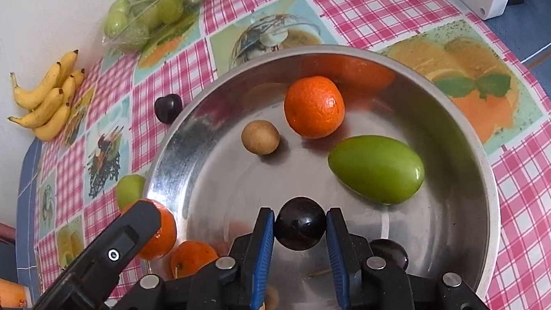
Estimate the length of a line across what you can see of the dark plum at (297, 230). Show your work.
Real size: about 2.7 cm
Opposite edges: (289, 249), (312, 199)
Size in the image = sqrt((312 - 289)^2 + (249 - 199)^2) = 55 px
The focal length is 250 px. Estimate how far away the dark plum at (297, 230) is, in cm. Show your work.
Depth = focal length * real size / size in the image = 250 * 2.7 / 55 = 12.3 cm
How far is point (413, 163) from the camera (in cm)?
12.1
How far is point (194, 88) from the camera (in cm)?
23.7
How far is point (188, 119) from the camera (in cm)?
18.1
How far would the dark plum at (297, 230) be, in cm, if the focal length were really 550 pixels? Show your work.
Depth = focal length * real size / size in the image = 550 * 2.7 / 55 = 27.0 cm
